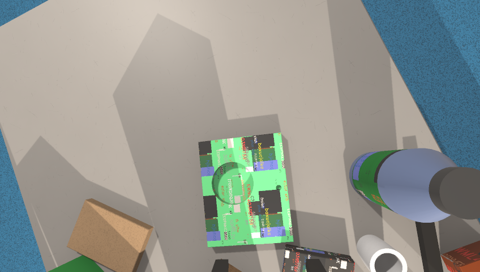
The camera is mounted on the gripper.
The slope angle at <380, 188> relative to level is 90 deg.
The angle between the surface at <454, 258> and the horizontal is 90 deg.
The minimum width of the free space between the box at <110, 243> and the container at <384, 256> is 25.0 cm.
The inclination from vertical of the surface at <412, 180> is 23 deg.
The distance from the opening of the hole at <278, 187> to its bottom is 0.4 cm.
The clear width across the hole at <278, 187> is 0.7 cm.
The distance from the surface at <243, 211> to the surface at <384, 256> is 16.4 cm.
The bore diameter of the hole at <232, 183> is 5.2 cm.
